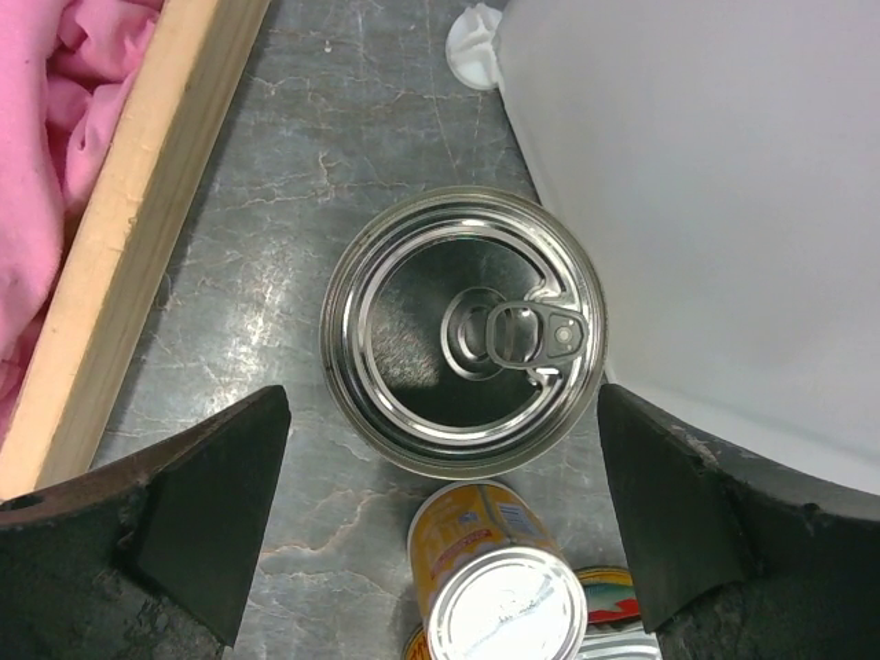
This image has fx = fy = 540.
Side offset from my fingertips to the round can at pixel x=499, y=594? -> The sideways correction needed to align the end effector with the round can at pixel x=499, y=594 is 22 mm to the right.
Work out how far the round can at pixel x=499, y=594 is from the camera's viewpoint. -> The estimated depth of the round can at pixel x=499, y=594 from the camera is 204 mm.
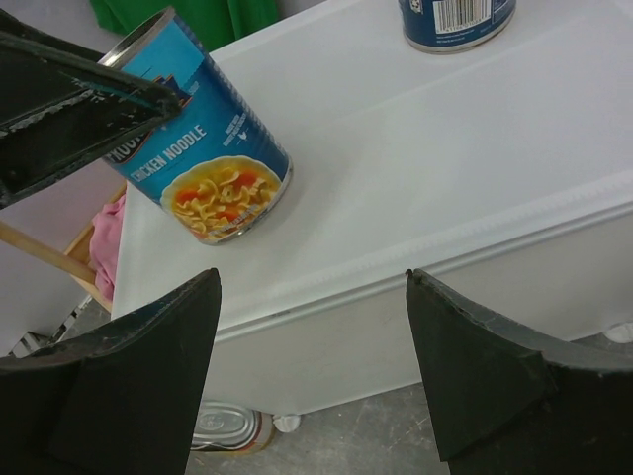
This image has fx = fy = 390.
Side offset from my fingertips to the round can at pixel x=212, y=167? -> The sideways correction needed to align the end effector with the round can at pixel x=212, y=167 is 54 mm to the left.
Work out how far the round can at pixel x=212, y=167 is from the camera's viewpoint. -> The estimated depth of the round can at pixel x=212, y=167 from the camera is 207 mm.
